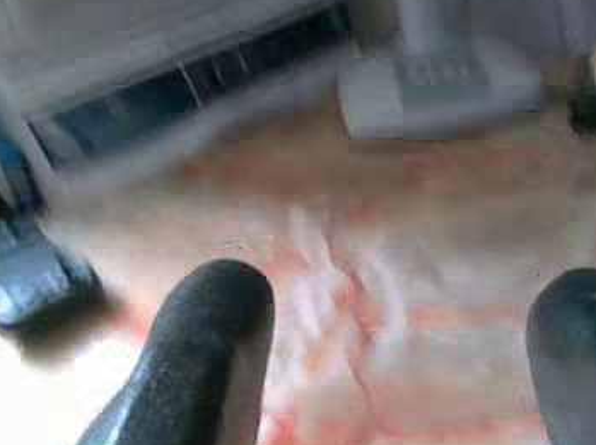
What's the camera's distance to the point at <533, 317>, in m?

The point at <533, 317> sits about 0.098 m away.

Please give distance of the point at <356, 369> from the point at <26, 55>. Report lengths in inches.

I get 24.3 in.

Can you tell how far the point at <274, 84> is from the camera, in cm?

Depth: 105.8 cm.

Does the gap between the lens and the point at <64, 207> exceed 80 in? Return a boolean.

false

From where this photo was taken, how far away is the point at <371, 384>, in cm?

Approximately 43.9 cm.

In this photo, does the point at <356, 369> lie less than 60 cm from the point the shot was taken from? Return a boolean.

true

